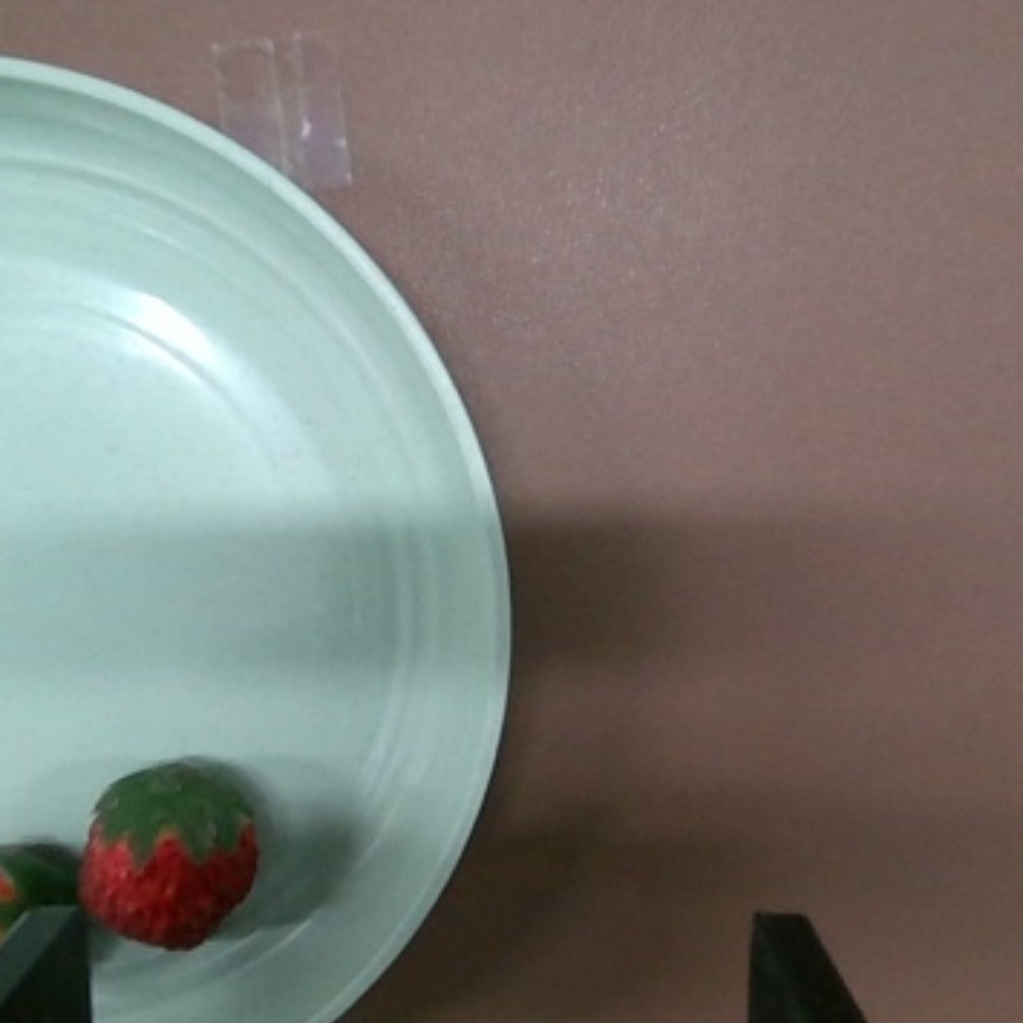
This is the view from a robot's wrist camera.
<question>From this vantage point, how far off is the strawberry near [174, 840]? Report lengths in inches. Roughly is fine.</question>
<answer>about 8 in</answer>
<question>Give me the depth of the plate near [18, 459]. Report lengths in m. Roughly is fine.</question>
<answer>about 0.22 m</answer>
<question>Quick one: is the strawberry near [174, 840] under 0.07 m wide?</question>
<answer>yes</answer>
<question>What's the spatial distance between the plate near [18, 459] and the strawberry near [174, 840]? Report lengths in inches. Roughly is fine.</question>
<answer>about 3 in</answer>
